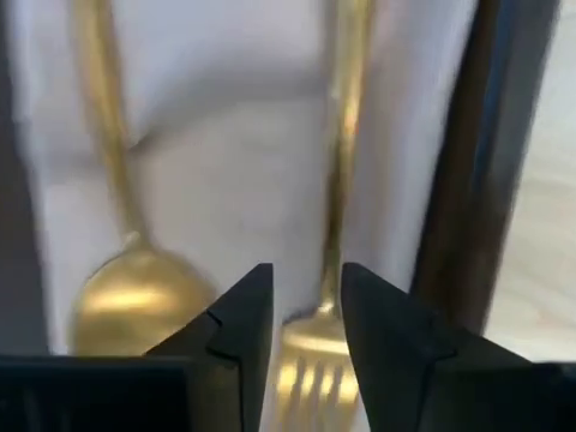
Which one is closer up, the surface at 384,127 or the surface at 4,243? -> The surface at 384,127.
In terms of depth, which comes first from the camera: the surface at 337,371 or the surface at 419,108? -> The surface at 419,108.
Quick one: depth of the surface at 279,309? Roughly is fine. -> About 5 inches.
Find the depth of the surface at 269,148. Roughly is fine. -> About 4 inches.
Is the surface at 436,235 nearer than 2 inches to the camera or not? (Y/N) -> N.
